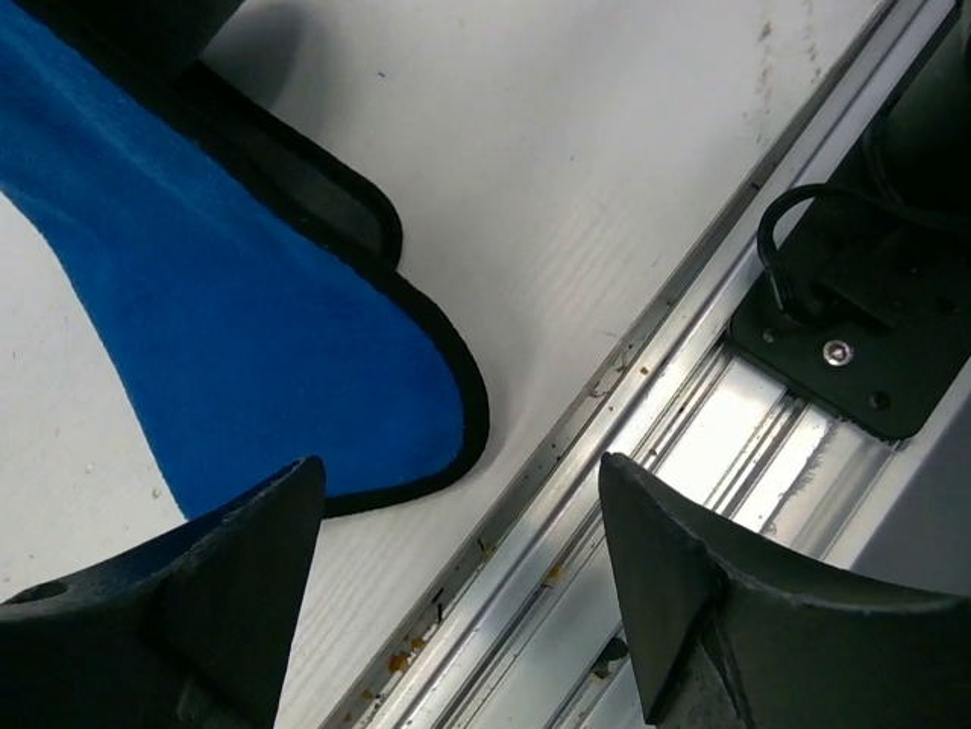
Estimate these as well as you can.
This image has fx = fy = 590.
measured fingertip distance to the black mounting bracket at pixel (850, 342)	5.7 inches
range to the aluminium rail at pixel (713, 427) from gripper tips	4.2 inches
